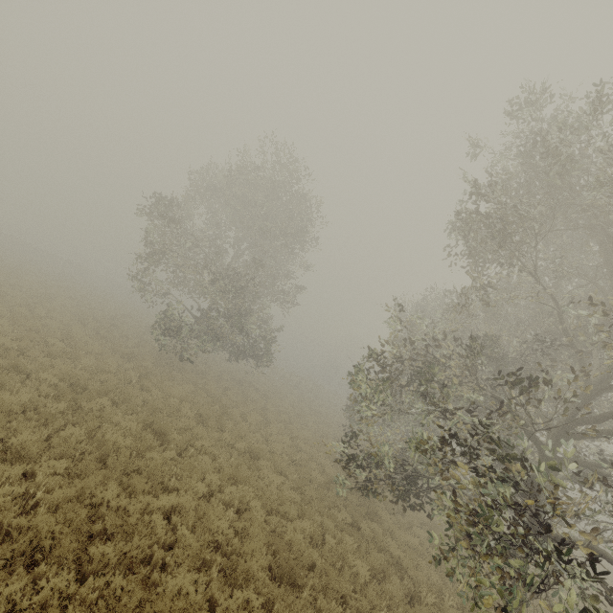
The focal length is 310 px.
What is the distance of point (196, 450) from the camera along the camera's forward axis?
10.5 metres

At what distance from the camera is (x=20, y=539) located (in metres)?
4.81

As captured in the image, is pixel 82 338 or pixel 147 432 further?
pixel 82 338

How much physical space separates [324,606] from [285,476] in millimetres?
5878

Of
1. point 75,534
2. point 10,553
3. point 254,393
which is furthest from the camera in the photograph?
point 254,393

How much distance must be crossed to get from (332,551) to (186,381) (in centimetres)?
1228

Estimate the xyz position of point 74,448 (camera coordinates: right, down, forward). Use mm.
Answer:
(-5829, 3569, 7691)

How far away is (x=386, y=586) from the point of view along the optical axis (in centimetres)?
788

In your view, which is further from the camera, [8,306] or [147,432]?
[8,306]

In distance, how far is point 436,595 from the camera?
819 centimetres

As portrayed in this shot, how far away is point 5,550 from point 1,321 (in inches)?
450

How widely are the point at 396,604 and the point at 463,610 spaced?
7.58ft

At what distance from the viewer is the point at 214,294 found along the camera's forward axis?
1730cm

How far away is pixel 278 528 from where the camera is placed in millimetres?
8078

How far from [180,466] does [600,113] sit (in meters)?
14.0

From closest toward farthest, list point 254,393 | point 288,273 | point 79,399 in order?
point 79,399
point 254,393
point 288,273

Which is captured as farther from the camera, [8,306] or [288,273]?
[288,273]

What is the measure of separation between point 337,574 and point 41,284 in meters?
27.8

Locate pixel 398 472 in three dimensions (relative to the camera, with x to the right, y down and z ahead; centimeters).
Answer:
(315, 566, 1045)

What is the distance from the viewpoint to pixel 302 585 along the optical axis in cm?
681

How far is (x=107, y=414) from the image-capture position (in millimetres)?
9391

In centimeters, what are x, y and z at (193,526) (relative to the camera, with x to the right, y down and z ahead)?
(-255, 498, 694)
